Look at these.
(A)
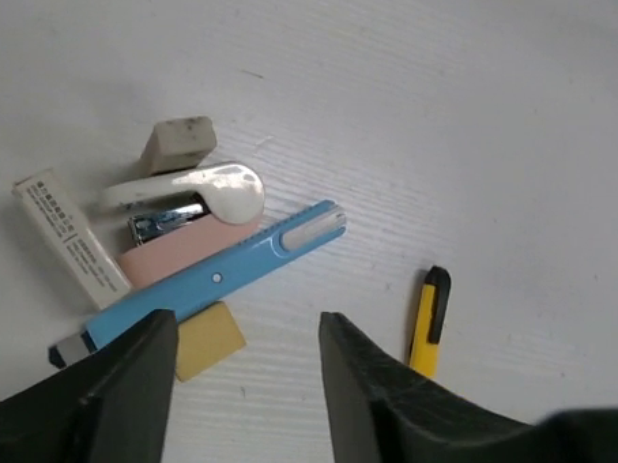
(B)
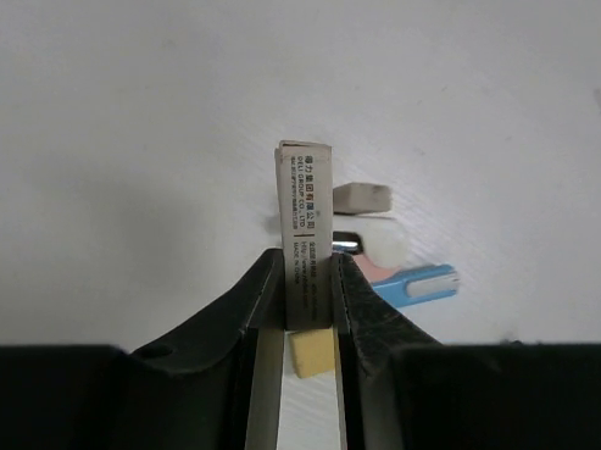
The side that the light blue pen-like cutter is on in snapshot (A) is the left.
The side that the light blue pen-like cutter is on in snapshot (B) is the right.
